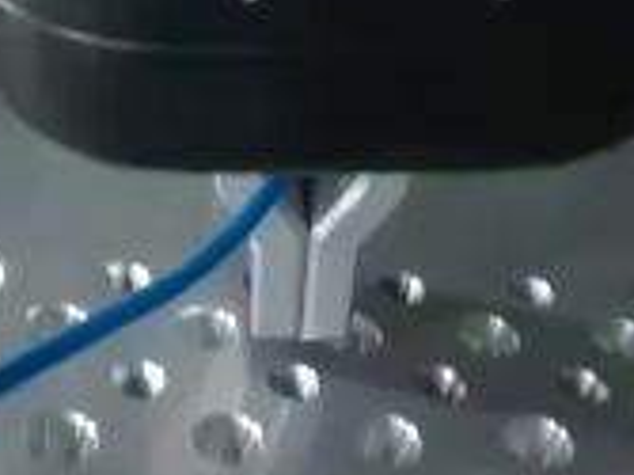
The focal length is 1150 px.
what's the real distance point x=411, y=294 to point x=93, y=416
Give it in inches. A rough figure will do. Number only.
2

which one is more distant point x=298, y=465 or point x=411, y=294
point x=411, y=294

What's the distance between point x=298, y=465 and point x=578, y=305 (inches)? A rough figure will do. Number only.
2

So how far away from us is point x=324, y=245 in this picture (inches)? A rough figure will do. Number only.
5

